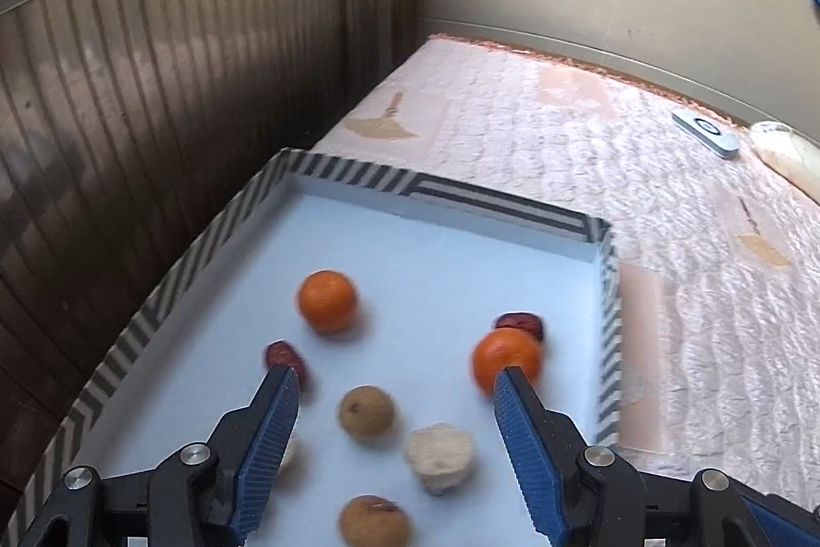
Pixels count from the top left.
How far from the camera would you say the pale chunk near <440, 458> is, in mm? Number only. 155
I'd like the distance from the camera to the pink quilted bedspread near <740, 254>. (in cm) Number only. 27.2
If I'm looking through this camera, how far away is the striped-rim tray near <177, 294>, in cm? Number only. 20.4
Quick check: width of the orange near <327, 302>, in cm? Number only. 3.1
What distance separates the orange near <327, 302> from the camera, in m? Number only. 0.203
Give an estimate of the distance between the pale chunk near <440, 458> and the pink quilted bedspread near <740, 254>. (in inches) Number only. 12.6
